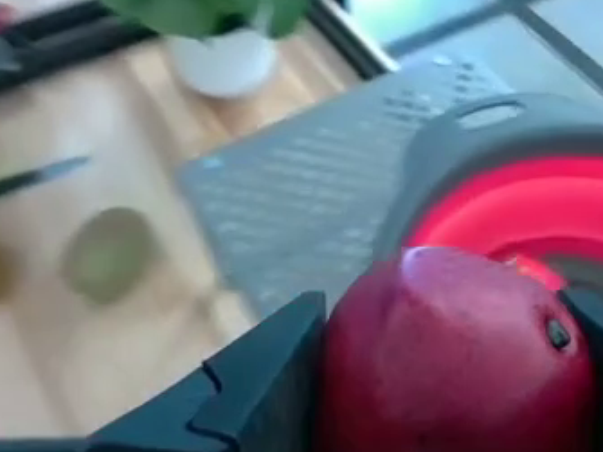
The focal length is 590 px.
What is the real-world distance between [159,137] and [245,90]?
0.296ft

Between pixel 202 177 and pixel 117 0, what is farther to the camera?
pixel 117 0

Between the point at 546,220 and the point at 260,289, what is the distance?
149 mm

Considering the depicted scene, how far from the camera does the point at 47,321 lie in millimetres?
464

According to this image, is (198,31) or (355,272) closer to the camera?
(355,272)

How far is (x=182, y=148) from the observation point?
0.548 m

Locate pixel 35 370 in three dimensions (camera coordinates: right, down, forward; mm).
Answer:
(-183, 101, 443)

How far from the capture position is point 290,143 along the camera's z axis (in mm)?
361

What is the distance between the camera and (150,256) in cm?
48.2

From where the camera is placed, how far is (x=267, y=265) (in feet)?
1.037

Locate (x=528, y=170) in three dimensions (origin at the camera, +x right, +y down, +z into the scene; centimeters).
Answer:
(10.7, -2.6, 26.3)

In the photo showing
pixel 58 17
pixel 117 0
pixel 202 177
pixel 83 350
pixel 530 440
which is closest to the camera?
pixel 530 440

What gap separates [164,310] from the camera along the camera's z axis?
1.507 feet

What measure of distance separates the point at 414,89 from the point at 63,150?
336 millimetres

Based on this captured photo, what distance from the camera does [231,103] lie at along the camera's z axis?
57.6 cm

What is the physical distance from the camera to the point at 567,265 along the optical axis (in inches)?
10.80

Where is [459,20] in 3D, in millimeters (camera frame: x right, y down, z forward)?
(518, -674, 1854)

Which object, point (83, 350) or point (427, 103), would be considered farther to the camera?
point (83, 350)

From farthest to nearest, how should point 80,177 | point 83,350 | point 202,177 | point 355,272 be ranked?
1. point 80,177
2. point 83,350
3. point 202,177
4. point 355,272

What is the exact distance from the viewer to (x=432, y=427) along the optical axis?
77mm

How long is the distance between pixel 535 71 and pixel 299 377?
1834mm

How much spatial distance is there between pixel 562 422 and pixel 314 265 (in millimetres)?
237

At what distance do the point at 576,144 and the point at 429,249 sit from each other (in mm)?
199
